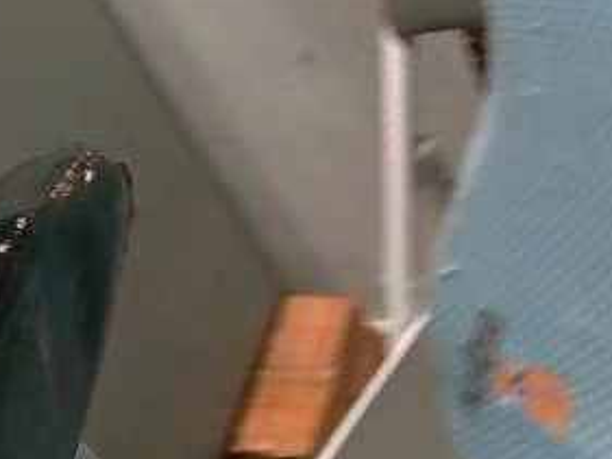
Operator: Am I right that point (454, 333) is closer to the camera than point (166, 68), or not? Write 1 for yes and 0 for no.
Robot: 1
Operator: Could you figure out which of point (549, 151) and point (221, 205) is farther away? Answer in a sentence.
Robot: Measured from the camera, the farther of point (549, 151) and point (221, 205) is point (221, 205).
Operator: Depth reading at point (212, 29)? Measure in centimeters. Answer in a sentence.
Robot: The distance from the camera to point (212, 29) is 83.2 cm.
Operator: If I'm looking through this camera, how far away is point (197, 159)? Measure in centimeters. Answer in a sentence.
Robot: As far as I can tell, point (197, 159) is 88.0 cm from the camera.
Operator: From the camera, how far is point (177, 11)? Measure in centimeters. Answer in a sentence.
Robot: The picture puts point (177, 11) at a depth of 83.0 cm.
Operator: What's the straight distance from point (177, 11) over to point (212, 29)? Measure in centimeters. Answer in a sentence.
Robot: A straight line from point (177, 11) to point (212, 29) would be 3.7 cm long.
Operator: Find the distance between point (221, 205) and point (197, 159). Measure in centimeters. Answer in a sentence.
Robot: The real-world distance between point (221, 205) and point (197, 159) is approximately 5.7 cm.
